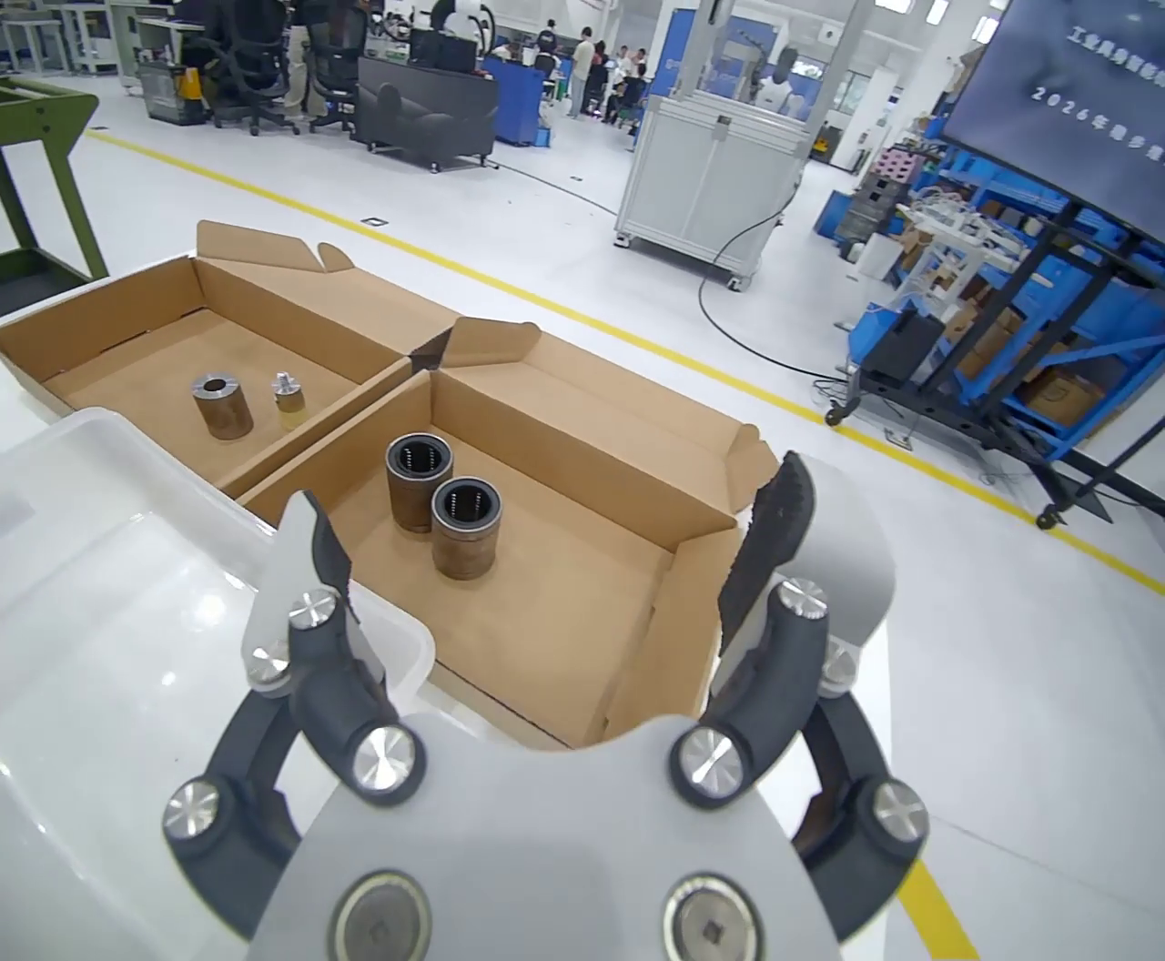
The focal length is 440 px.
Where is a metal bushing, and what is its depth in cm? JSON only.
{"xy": [220, 406], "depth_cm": 38.3}
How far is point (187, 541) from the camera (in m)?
0.330
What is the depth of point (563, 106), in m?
6.315
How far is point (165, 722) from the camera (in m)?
0.254
